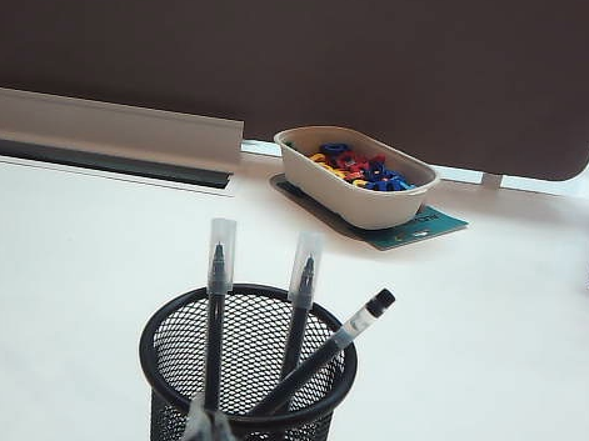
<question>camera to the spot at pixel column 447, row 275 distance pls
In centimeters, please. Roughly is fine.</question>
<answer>52 centimeters.</answer>
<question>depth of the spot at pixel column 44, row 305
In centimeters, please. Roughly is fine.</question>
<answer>40 centimeters.</answer>
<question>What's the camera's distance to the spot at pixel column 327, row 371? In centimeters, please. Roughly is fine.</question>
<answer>25 centimeters.</answer>
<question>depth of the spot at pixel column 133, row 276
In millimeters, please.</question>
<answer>451 millimeters.</answer>
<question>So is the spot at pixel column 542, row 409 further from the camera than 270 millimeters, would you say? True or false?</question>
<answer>True.</answer>
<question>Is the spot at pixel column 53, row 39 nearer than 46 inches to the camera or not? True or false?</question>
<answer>True.</answer>
